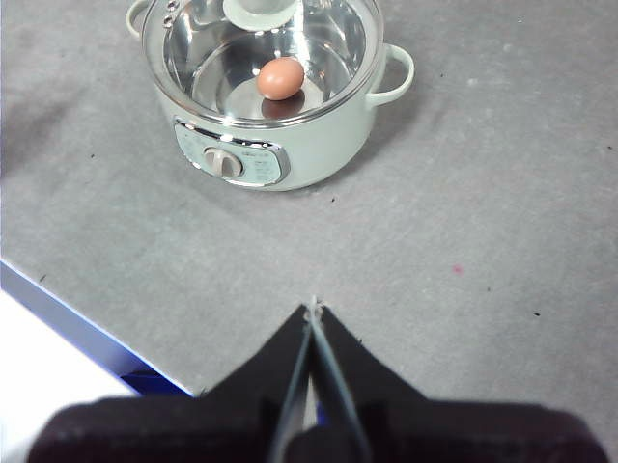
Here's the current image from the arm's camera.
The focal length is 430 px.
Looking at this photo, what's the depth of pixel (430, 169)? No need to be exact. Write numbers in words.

Fifty-two centimetres

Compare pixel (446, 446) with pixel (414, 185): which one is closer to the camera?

Pixel (446, 446)

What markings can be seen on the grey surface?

The grey surface has scattered small dark specks and one pinkish-red spot.

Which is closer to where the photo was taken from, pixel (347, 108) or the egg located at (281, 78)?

Pixel (347, 108)

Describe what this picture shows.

A gripper points toward a grey surface where a pale green electric pot with a clear lid holds a brown egg.

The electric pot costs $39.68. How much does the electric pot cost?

$39.68

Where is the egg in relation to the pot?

The egg is inside the pot, under the clear lid.

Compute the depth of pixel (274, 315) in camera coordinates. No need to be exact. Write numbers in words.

Forty-five centimetres

